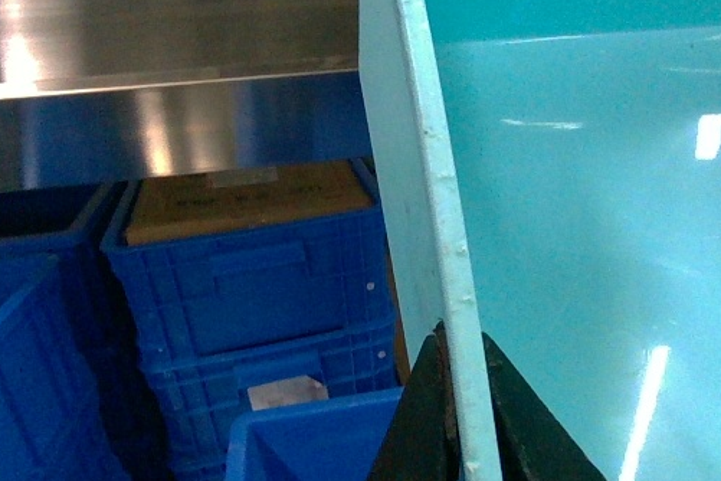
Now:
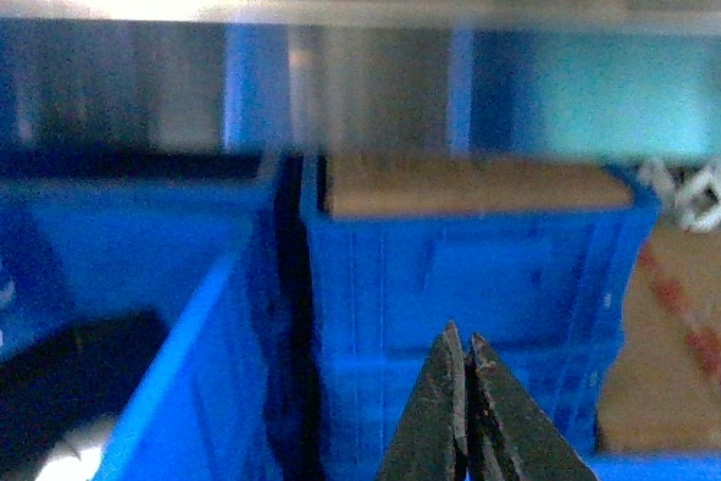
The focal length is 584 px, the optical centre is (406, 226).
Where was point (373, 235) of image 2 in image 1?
[162, 255]
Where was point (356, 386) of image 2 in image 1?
[178, 387]
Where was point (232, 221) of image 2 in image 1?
[46, 260]
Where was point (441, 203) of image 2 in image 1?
[219, 225]
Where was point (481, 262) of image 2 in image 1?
[252, 265]
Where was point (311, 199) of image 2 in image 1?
[114, 236]
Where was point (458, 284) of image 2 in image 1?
[243, 287]
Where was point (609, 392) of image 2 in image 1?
hidden
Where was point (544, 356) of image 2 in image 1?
[332, 338]
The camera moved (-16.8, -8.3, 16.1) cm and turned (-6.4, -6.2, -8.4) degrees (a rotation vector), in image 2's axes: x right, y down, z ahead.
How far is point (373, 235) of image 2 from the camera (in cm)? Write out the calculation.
In image 1: (162, 255)
Lens distortion: small
Corrected for the turn = (162, 255) rotated by (6.4, 6.2, 8.4) degrees = (235, 160)
Shift in x = 235 - 373 = -138 px
Pixels from centre = 235 - 406 = -171 px
Depth = (focal length × move right - pixels from centre × move ahead) / shift = (584 × (-16.8) - (-171) × 16.1) / (-138) = (-9811.2 - (-2753.1)) / (-138) = -7058.1 / (-138) = 51.1 cm
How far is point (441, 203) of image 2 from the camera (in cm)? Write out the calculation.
In image 1: (219, 225)
Lens distortion: small
Corrected for the turn = (219, 225) rotated by (6.4, 6.2, 8.4) degrees = (292, 138)
Shift in x = 292 - 441 = -149 px
Pixels from centre = 292 - 406 = -114 px
Depth = (focal length × move right - pixels from centre × move ahead) / shift = (584 × (-16.8) - (-114) × 16.1) / (-149) = (-9811.2 - (-1835.4)) / (-149) = -7975.8 / (-149) = 53.5 cm
